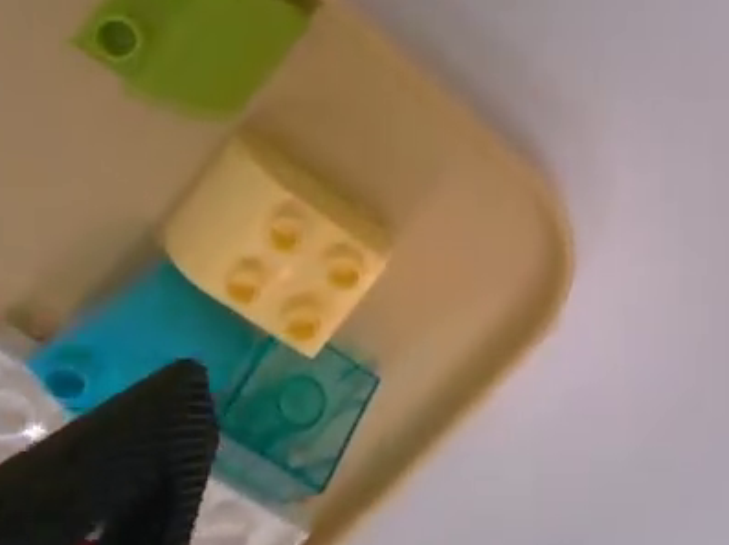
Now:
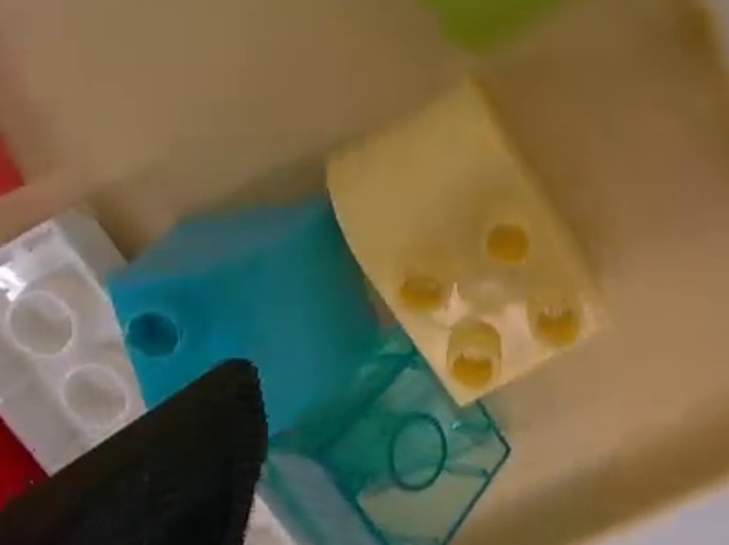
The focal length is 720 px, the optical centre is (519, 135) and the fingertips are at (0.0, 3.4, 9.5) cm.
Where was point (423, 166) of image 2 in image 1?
[221, 207]
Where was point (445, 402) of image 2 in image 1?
[313, 362]
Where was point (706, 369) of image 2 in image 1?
[494, 264]
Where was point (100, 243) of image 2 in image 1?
[20, 340]
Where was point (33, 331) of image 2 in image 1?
[3, 422]
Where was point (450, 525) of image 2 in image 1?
[341, 444]
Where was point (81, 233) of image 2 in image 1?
[6, 340]
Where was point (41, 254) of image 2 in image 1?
out of view
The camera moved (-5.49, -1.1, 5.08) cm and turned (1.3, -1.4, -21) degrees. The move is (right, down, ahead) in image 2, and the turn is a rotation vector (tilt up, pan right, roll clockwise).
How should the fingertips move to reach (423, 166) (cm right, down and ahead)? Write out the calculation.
In image 1: (221, 207)
Lens distortion: small
Corrected for the turn = (221, 207) rotated by (-1.3, 1.4, 21) degrees = (232, 115)
Parallax in x = 232 − 423 = -191 px
Pixels from centre = 232 − 519 = -287 px
Depth = (focal length × move right − pixels from centre × move ahead) / parallax = (720 × (-5.49) − (-287) × 5.08) / (-191) = (-3952.8 − (-1457.96)) / (-191) = -2494.84 / (-191) = 13.1 cm
Right of the camera = (x − centre x) × depth / focal length = (423 − 519) × 13.1 / 720 = -1.7 cm
Down from the camera = (y − centre y) × depth / focal length = (166 − 135) × 13.1 / 720 = 0.6 cm
From the fingertips = (right, down, depth) − fingertips = (-1.7, 0.6, 13.1) − (0.0, 3.4, 9.5) = (-1.7, -2.8, 3.6) cm
Would closing now pinch that exact spot? no
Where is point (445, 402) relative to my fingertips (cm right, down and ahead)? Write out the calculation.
In image 1: (313, 362)
Lens distortion: small
Corrected for the turn = (313, 362) rotated by (-1.3, 1.4, 21) degrees = (260, 292)
Parallax in x = 260 − 445 = -185 px
Pixels from centre = 260 − 519 = -259 px
Depth = (focal length × move right − pixels from centre × move ahead) / parallax = (720 × (-5.49) − (-259) × 5.08) / (-185) = (-3952.8 − (-1315.72)) / (-185) = -2637.08 / (-185) = 14.3 cm
Right of the camera = (x − centre x) × depth / focal length = (445 − 519) × 14.3 / 720 = -1.5 cm
Down from the camera = (y − centre y) × depth / focal length = (402 − 135) × 14.3 / 720 = 5.3 cm
From the fingertips = (right, down, depth) − fingertips = (-1.5, 5.3, 14.3) − (0.0, 3.4, 9.5) = (-1.5, 1.9, 4.8) cm
Would closing now pinch that exact spot? no
